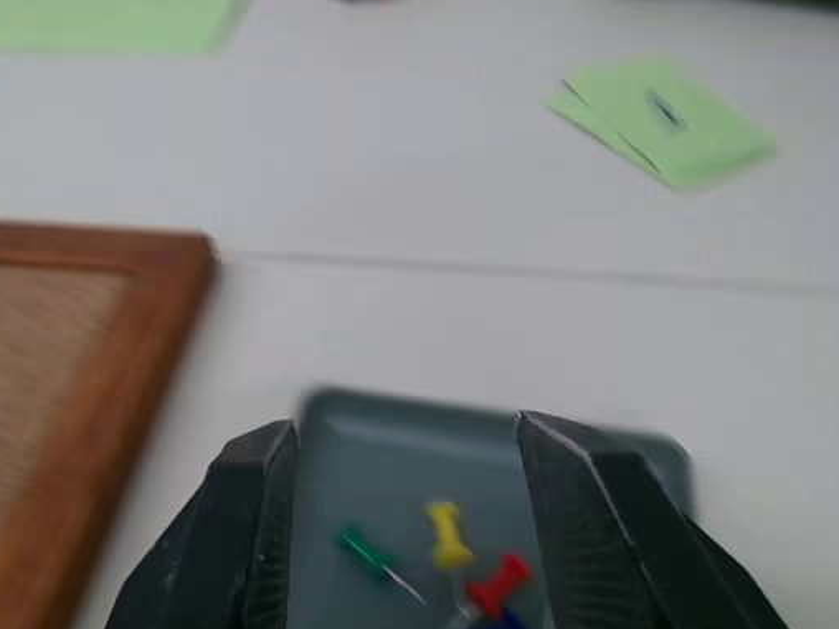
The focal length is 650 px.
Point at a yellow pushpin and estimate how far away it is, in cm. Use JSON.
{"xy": [450, 555], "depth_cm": 14.4}
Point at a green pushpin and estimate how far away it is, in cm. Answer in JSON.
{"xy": [350, 539], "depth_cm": 14.5}
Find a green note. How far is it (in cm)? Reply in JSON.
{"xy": [653, 114], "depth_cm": 26.1}
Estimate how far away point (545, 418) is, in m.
0.103
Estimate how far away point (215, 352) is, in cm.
18.4
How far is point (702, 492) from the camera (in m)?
0.152
